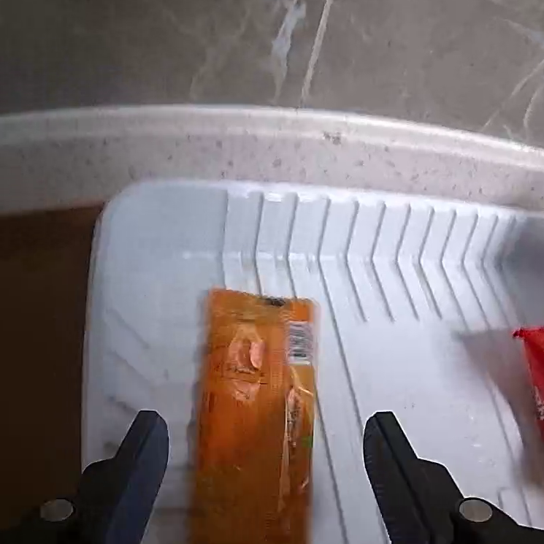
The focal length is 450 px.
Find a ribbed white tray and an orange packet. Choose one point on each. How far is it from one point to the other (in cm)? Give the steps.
Ribbed white tray: at (423, 248), depth ≈ 21.9 cm
Orange packet: at (253, 461), depth ≈ 14.4 cm
Difference in the image plane ≈ 11.7 cm
Depth difference = 21.9 - 14.4 = 7.5 cm
Straight-line distance = √(difference in the image plane² + depth difference²) = √(11.7² + 7.5²) = 13.9 cm
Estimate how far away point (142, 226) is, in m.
0.174
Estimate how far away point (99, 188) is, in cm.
17.8
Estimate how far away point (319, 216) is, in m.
0.199
